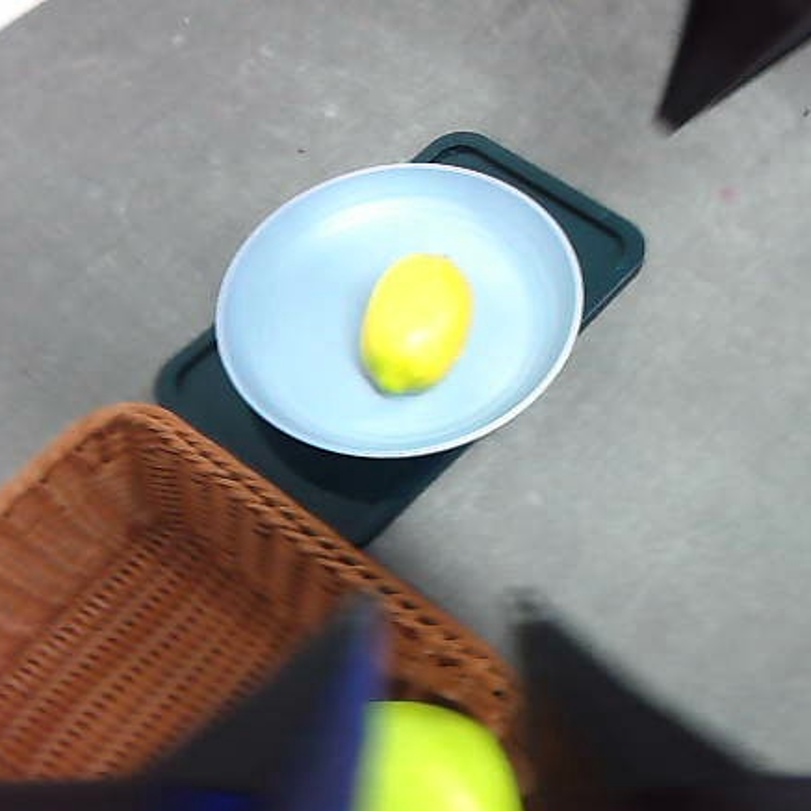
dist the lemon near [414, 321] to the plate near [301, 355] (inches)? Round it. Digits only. 3
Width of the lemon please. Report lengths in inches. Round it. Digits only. 2
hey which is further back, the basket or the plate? plate
